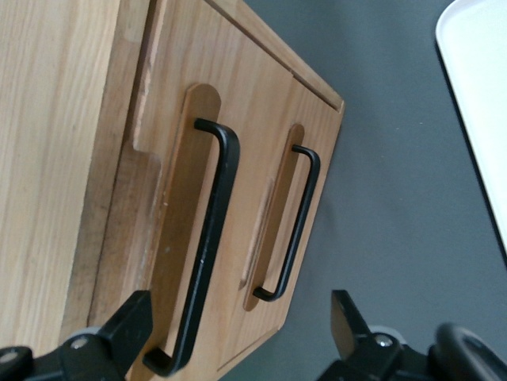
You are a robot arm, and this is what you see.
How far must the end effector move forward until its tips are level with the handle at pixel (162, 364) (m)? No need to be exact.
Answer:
0.04 m
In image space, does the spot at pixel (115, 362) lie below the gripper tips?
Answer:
yes
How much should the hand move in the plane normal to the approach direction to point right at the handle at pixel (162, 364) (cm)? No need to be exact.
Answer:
left: 5 cm, down: 7 cm
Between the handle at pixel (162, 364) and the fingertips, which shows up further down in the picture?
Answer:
the handle at pixel (162, 364)
